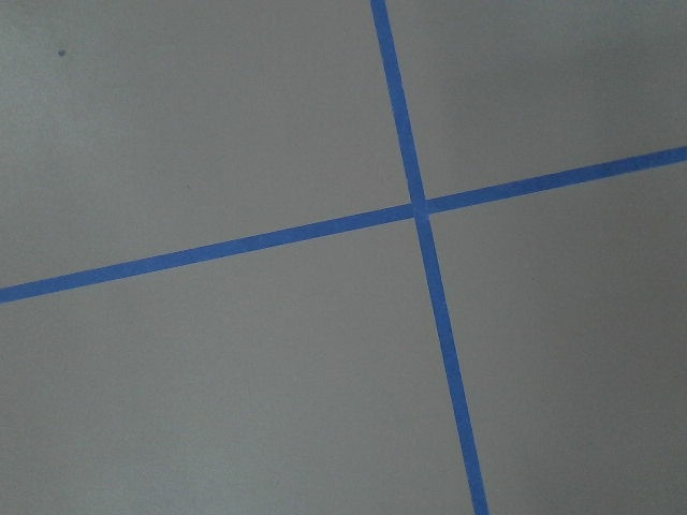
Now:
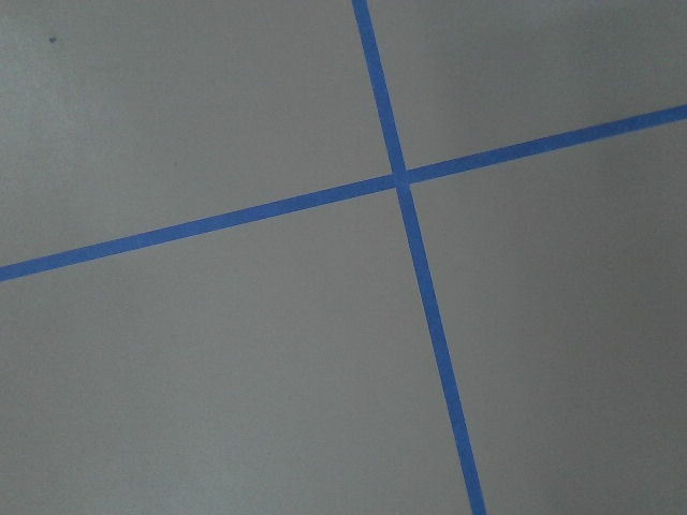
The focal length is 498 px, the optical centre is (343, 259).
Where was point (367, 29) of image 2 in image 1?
[389, 54]
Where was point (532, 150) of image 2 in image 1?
[553, 183]
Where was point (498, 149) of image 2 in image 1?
[518, 181]
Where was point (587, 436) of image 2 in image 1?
[598, 470]
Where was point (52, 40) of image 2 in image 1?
[61, 53]
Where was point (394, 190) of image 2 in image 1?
[412, 219]
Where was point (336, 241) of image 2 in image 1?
[352, 270]
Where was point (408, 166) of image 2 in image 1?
[427, 196]
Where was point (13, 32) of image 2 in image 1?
[20, 44]
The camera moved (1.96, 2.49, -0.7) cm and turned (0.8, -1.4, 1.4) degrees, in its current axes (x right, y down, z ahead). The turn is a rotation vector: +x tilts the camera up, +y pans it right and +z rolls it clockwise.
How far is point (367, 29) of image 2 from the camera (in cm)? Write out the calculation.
In image 1: (389, 54)
Lens distortion: small
Corrected for the turn = (389, 54) rotated by (-0.8, 1.4, -1.4) degrees = (396, 60)
Shift in y = 60 - 29 = 31 px
Pixels from centre = 60 - 259 = -199 px
Depth = (focal length * move down - pixels from centre * move ahead) / shift = (498 * 2.49 - (-199) * (-0.7)) / 31 = (1240.02 - 139.3) / 31 = 1100.72 / 31 = 35.5 cm
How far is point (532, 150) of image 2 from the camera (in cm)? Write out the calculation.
In image 1: (553, 183)
Lens distortion: small
Corrected for the turn = (553, 183) rotated by (-0.8, 1.4, -1.4) degrees = (565, 184)
Shift in y = 184 - 150 = 34 px
Pixels from centre = 184 - 259 = -75 px
Depth = (focal length * move down - pixels from centre * move ahead) / shift = (498 * 2.49 - (-75) * (-0.7)) / 34 = (1240.02 - 52.5) / 34 = 1187.52 / 34 = 34.9 cm
